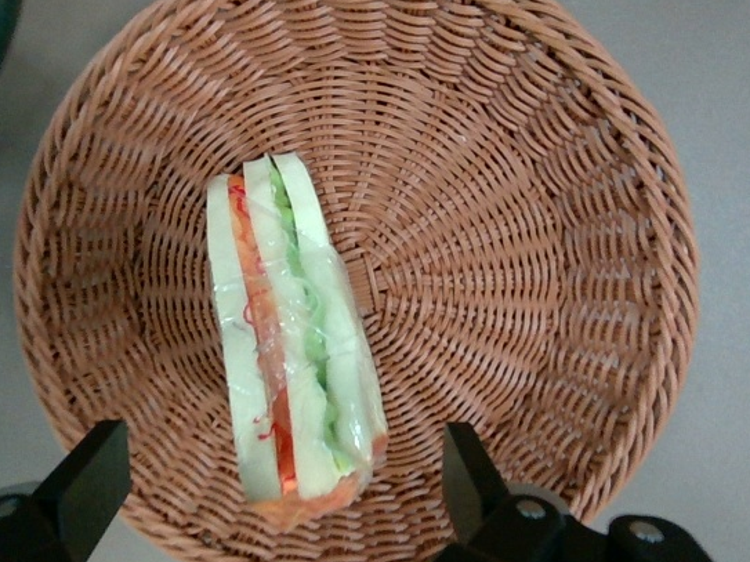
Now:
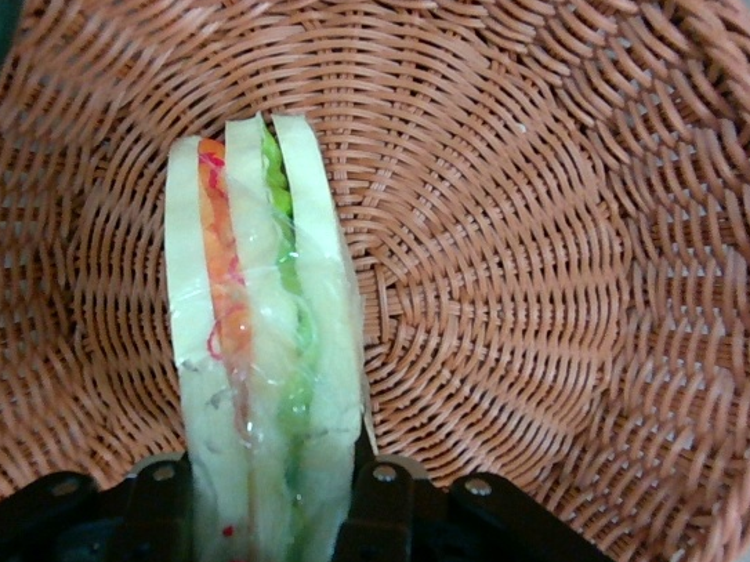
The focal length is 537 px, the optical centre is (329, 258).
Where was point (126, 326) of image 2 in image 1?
[183, 321]
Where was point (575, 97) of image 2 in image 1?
[500, 111]
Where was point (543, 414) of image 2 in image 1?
[509, 356]
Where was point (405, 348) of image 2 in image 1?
[393, 314]
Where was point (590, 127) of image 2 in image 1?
[515, 132]
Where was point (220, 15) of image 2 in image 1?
[229, 83]
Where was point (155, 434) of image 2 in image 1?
[212, 402]
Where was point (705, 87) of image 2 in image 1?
[580, 98]
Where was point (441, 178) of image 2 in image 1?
[405, 183]
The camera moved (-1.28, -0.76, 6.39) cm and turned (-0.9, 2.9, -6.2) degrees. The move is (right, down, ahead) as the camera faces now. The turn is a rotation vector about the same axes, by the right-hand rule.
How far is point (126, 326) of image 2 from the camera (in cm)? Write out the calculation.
In image 1: (183, 321)
Lens distortion: small
With the camera's turn undone = (183, 321) rotated by (0.9, -2.9, 6.2) degrees = (148, 296)
Disparity in y = 296 - 326 = -30 px
Pixels from centre = 296 - 258 = 38 px
Depth = (focal length * move down - pixels from centre * move ahead) / disparity = (537 * (-0.76) - 38 * 6.39) / (-30) = (-408.12 - 242.82) / (-30) = -650.94 / (-30) = 21.7 cm
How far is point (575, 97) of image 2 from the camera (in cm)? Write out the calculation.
In image 1: (500, 111)
Lens distortion: small
With the camera's turn undone = (500, 111) rotated by (0.9, -2.9, 6.2) degrees = (486, 122)
Disparity in x = 486 - 575 = -89 px
Pixels from centre = 486 - 329 = 157 px
Depth = (focal length * move right - pixels from centre * move ahead) / disparity = (537 * (-1.28) - 157 * 6.39) / (-89) = (-687.36 - 1003.23) / (-89) = -1690.59 / (-89) = 19.0 cm
